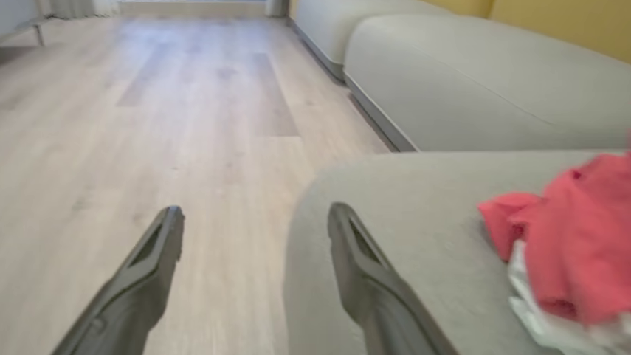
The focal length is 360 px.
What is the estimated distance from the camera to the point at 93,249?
788 mm

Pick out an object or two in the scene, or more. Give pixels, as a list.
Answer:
- red clothing (629, 238)

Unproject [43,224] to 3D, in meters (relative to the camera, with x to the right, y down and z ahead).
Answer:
(-0.677, 0.123, 0.829)

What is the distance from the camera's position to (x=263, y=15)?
3638mm

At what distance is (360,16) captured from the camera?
67.84 inches

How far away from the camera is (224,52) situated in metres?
2.335

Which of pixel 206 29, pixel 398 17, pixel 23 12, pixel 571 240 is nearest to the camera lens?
pixel 571 240

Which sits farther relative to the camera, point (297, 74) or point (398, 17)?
point (297, 74)

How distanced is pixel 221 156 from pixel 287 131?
0.998ft

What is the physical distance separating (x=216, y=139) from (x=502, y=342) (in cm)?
116.6

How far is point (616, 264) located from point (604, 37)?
1282 mm

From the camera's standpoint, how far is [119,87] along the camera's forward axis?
1.672m

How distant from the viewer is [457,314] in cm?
29.2

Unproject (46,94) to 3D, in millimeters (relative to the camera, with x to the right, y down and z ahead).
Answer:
(-1263, -390, 1531)

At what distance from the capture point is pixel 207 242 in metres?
0.853

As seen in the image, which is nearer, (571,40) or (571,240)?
(571,240)

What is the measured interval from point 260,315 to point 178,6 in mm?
3619

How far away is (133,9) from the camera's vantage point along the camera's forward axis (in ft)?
11.051
